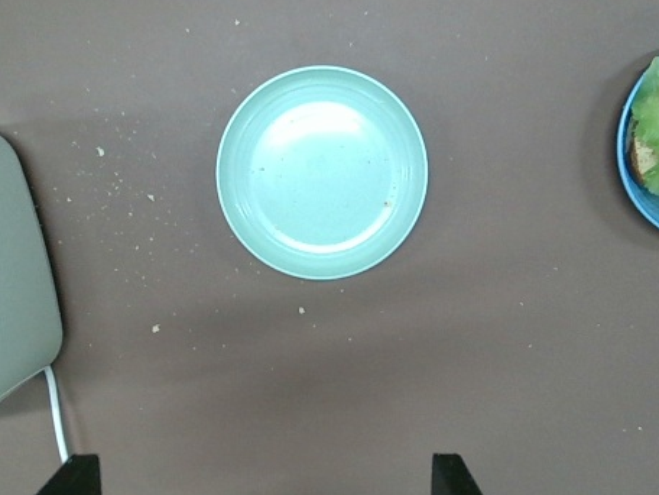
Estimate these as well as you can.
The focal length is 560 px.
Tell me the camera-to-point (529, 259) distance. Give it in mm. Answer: About 568 millimetres
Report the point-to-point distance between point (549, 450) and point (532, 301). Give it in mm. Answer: About 165 millimetres
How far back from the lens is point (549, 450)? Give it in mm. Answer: About 600 millimetres
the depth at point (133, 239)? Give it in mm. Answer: About 552 millimetres
